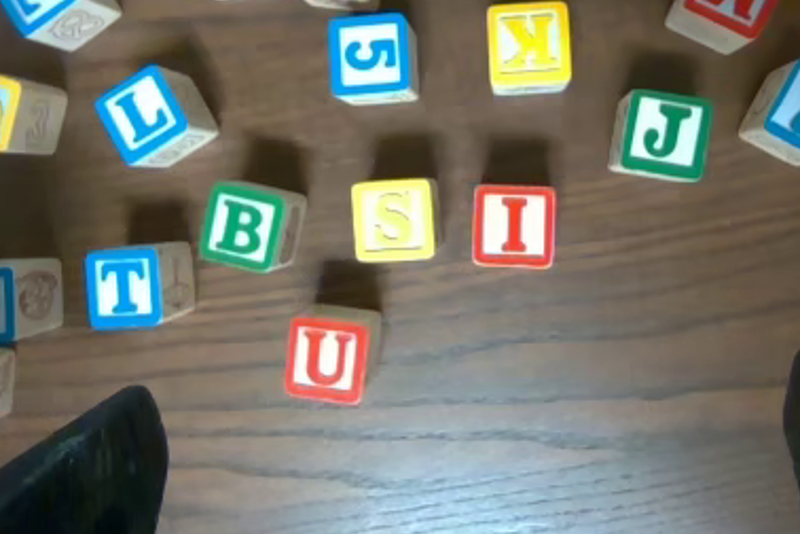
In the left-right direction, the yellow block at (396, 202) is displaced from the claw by two centimetres left.
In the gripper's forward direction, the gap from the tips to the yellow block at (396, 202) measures sixteen centimetres.
